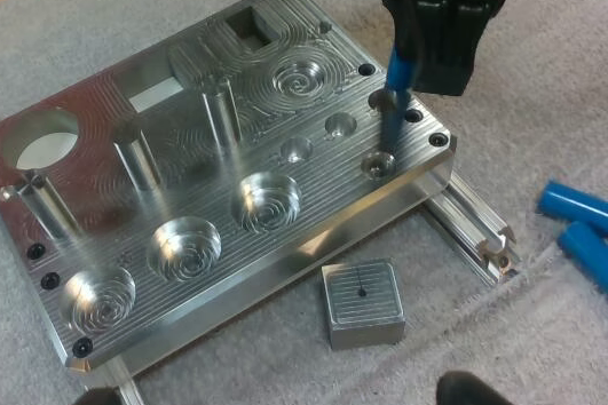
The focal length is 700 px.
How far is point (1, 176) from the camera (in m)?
0.417
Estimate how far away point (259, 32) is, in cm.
47.2
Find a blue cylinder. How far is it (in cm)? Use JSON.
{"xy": [560, 201], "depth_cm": 40.9}
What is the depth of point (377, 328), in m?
0.372
